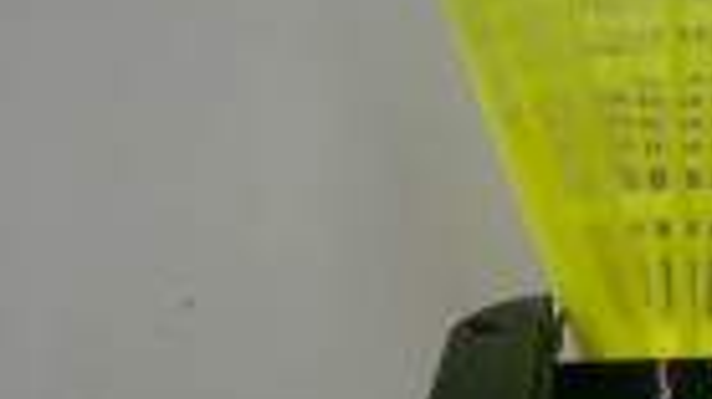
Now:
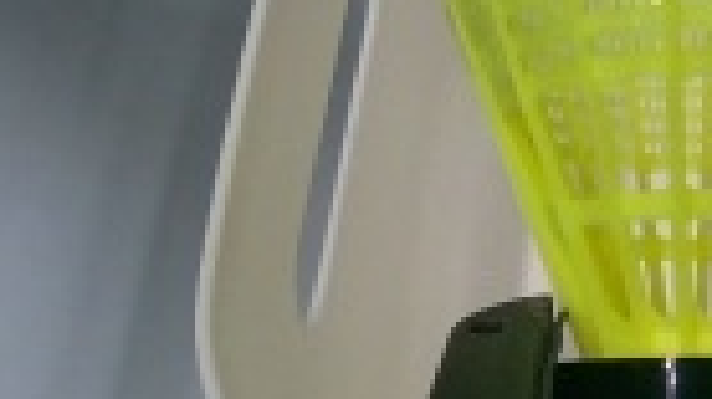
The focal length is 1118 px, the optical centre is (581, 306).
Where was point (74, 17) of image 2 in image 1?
out of view
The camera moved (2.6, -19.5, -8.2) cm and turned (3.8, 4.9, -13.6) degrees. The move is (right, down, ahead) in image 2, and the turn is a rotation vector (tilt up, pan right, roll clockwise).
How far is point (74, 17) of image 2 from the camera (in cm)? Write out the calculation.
In image 1: out of view, so can't triangulate
Estimated depth ≈ 32.9 cm
